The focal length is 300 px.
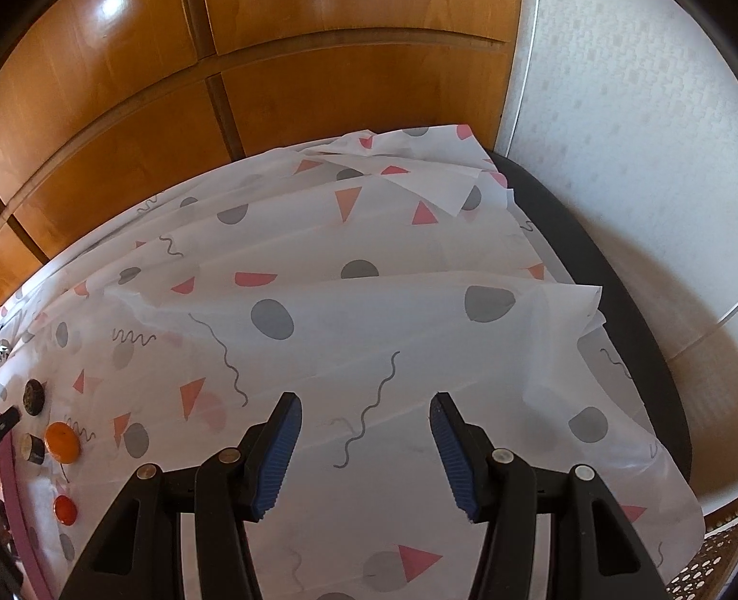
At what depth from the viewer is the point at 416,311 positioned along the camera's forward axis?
0.17 metres

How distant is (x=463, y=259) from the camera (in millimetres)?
250

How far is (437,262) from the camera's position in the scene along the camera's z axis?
0.25 meters

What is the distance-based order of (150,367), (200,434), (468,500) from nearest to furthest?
1. (468,500)
2. (200,434)
3. (150,367)

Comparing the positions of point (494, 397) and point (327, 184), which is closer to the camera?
point (494, 397)

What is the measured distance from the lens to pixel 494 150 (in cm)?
42.7

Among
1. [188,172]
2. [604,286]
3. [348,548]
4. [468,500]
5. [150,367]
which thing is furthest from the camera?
[188,172]

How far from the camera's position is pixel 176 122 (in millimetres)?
241

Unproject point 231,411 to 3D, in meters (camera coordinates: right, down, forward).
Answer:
(-0.097, 0.078, 0.181)

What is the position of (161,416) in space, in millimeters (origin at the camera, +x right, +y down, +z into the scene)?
(-164, 89, 177)

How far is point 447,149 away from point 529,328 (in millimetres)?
203

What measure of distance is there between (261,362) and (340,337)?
64 mm

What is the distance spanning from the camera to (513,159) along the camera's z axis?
0.40 meters

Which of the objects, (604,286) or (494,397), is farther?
(604,286)

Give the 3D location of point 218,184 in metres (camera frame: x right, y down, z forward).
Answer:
(-0.182, -0.143, 0.307)

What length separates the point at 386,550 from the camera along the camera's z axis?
0.13 metres

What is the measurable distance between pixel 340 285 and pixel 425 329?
0.06m

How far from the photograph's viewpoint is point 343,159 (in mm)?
295

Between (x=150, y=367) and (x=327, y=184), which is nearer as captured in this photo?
(x=150, y=367)

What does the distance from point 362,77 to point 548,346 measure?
0.34 m

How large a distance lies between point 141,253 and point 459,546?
36.4 cm

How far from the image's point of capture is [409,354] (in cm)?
18.4

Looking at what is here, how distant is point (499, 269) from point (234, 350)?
0.23 m
